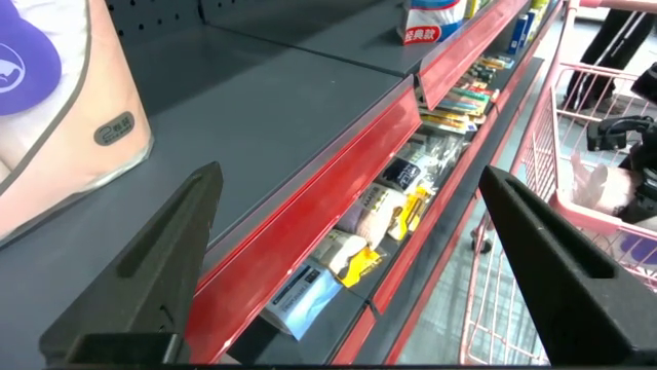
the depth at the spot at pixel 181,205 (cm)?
10.2 centimetres.
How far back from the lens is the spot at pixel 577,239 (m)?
0.090 metres.
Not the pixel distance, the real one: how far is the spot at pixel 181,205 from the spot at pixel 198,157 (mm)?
135 millimetres.
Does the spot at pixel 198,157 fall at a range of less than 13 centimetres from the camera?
Nope.
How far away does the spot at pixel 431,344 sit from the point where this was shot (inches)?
39.4 inches.
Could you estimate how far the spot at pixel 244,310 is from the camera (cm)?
18.5 centimetres.
